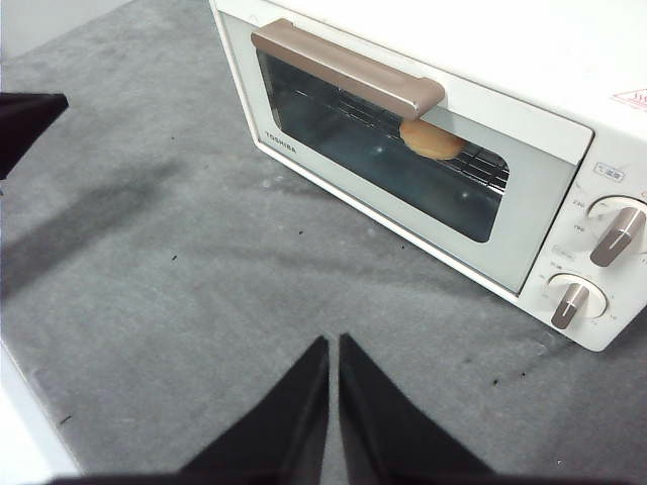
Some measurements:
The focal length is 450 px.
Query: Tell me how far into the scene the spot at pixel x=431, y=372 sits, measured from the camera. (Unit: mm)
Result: Approx. 353 mm.
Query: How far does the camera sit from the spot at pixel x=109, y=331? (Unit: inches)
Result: Approx. 15.7 in.
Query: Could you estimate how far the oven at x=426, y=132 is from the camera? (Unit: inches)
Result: Approx. 12.4 in.
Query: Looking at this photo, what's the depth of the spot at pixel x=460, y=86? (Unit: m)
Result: Approx. 0.249 m.
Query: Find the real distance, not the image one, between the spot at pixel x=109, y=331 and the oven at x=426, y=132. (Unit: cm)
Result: Approx. 31.2 cm.
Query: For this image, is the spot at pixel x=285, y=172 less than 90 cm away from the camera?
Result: Yes.
